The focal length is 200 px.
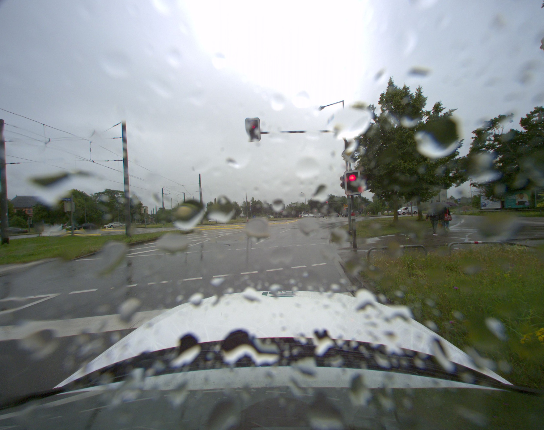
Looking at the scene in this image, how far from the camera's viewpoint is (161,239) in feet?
43.3

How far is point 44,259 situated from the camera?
24.8 ft

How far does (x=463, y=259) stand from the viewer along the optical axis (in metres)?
4.65

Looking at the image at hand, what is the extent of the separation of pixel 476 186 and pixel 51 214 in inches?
3744

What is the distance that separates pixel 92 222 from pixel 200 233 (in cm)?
8536

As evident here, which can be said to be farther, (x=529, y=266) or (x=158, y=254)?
(x=158, y=254)

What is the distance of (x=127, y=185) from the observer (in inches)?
572

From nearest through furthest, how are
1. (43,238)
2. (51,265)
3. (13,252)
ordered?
(51,265), (13,252), (43,238)

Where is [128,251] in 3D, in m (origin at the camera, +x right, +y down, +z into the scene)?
(-6.64, 1.67, 9.20)

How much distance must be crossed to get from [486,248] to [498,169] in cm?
4390

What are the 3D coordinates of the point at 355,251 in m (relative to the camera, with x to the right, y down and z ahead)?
(3.08, 1.43, 7.83)

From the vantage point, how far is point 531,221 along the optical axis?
15.0 m

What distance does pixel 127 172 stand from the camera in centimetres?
1466

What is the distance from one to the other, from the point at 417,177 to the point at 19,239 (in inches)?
1304

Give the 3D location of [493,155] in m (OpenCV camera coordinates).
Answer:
(37.17, -9.80, 34.79)

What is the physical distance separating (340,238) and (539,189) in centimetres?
3970

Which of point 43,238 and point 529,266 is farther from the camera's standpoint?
point 43,238

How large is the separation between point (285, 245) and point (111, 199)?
90.3 metres

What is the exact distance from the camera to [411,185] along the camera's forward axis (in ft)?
59.7

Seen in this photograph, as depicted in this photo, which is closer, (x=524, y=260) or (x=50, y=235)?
(x=524, y=260)

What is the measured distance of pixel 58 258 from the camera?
24.9 feet

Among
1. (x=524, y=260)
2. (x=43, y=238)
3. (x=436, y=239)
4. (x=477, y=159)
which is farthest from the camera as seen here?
(x=477, y=159)

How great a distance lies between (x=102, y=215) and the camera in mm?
64728
